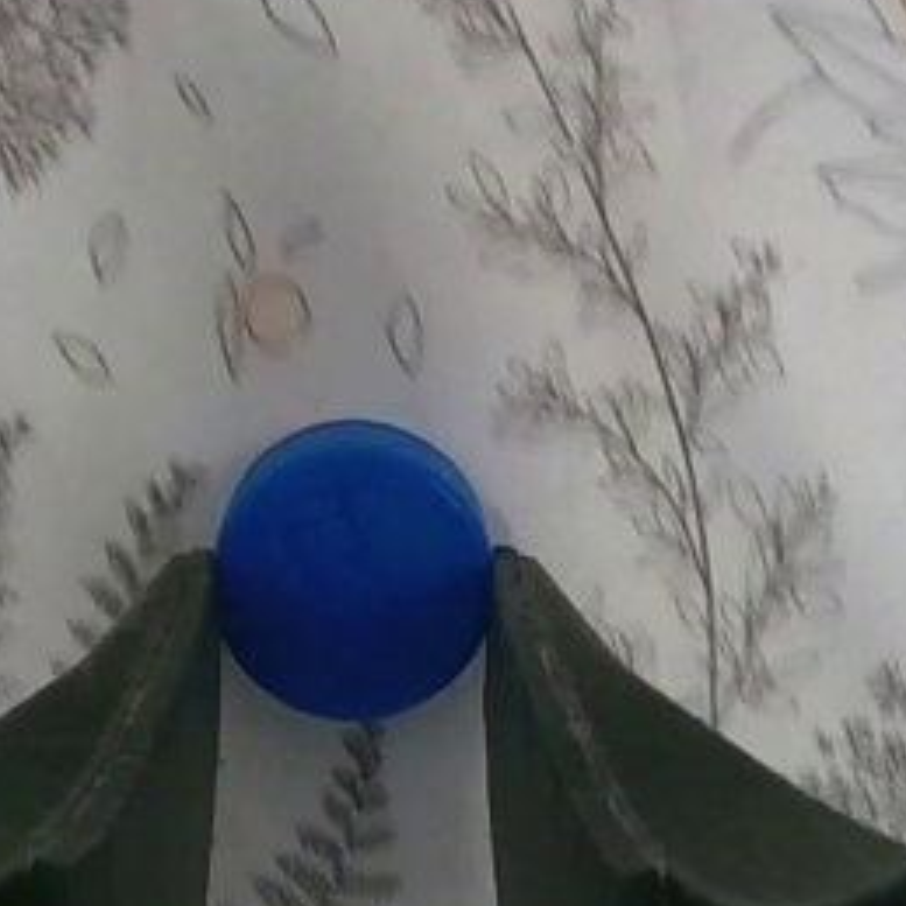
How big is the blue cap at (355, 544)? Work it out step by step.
Actual size ≈ 3.2 cm
Edges: (355, 421), (355, 718)
Size in the image = 718 - 421 = 297 px
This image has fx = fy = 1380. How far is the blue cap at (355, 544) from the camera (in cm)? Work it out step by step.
Distance = focal length × actual size / size in the image = 1380 × 3.2 / 297 = 14.9 cm
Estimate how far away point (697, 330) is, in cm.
14.9
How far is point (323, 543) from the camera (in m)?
0.14
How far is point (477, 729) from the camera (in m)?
0.15
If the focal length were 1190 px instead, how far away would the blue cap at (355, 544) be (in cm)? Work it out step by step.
Distance = focal length × actual size / size in the image = 1190 × 3.2 / 297 = 12.8 cm
